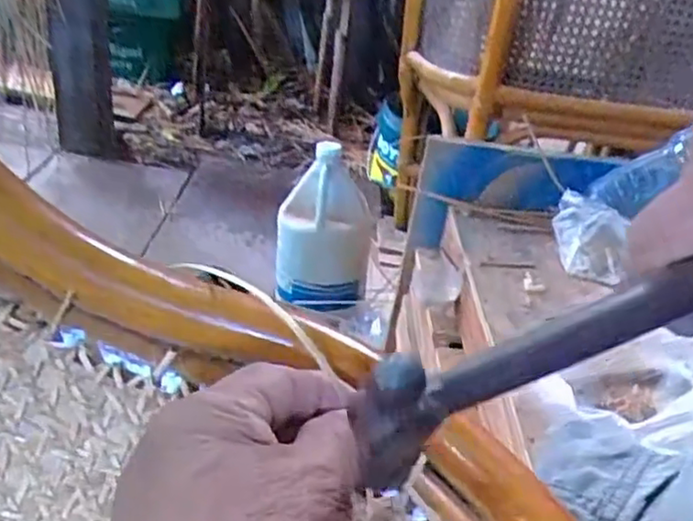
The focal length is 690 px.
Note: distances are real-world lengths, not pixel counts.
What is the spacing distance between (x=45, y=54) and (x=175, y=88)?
38.34 inches

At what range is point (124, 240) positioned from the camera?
1344 millimetres

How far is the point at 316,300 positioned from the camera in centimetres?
109.6

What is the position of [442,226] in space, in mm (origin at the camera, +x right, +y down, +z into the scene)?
(130, -47, 937)

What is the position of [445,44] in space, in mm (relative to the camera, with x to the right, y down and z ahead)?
(218, -478, 1531)

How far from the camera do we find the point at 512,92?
3.282ft

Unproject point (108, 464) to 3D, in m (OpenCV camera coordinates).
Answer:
(-0.089, 0.076, 0.258)

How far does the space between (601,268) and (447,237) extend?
0.624 ft

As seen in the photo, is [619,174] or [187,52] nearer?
[619,174]

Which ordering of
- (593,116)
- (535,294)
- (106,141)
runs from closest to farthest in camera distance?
(535,294), (593,116), (106,141)

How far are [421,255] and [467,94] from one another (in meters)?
0.291

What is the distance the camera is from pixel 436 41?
60.04 inches

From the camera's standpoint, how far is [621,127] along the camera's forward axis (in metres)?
1.031

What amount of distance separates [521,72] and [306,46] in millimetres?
1951

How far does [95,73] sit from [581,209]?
1.334m

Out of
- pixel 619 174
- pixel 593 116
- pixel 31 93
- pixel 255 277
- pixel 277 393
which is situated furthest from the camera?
pixel 31 93

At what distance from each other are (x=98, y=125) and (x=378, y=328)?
1.139 m

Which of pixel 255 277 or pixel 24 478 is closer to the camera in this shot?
pixel 24 478

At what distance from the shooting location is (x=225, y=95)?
260.7 centimetres

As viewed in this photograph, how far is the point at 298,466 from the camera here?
7.63 inches

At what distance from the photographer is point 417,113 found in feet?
4.519

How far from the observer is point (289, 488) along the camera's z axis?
0.600 ft

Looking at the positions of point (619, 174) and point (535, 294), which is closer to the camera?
point (535, 294)
